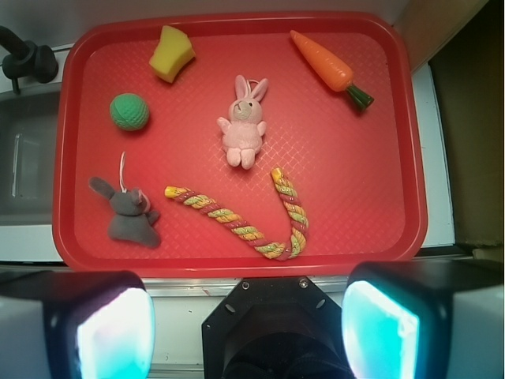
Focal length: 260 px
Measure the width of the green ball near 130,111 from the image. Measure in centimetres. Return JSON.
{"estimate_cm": 4}
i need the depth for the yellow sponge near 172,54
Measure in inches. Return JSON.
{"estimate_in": 12}
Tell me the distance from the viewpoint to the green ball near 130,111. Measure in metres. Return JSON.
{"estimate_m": 0.28}
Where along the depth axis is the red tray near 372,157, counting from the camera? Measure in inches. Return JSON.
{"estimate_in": 12}
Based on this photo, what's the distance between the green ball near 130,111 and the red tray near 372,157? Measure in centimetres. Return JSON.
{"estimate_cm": 28}
